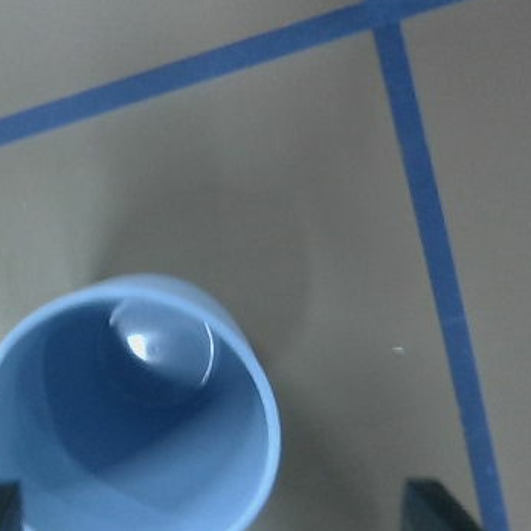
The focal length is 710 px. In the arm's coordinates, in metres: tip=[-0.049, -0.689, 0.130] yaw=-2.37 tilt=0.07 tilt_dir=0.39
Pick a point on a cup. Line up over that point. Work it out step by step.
Cup: pixel (125, 405)
Going straight down, the gripper lands at: (218, 375)
Offset right in the picture: about -0.037 m
Offset up in the picture: about -0.012 m
Picture right, in the arm's axes = (cos(yaw), sin(yaw)) = (cos(-2.37), sin(-2.37)) = (-0.717, -0.697)
Picture up, in the arm's axes = (-sin(yaw), cos(yaw)) = (0.697, -0.717)
Move = offset right * picture right + offset up * picture up = -0.037 * (-0.717, -0.697) + (-0.012) * (0.697, -0.717) = (0.018, 0.034) m
Target = tip + move = (-0.049, -0.689) + (0.018, 0.034) = (-0.031, -0.655) m
Distance to move = sqrt(0.018^2 + 0.034^2) = 0.038 m
Lined up already (within 0.02 m)? 0.038 >= 0.02, so no
